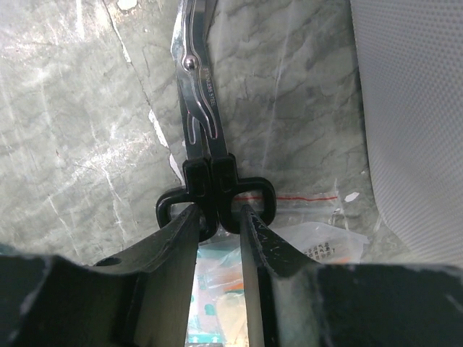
| lens-to-small black scissors distance (cm) | 13.8 |
| TCP lateral offset to the small black scissors (cm) | left 0.3 |
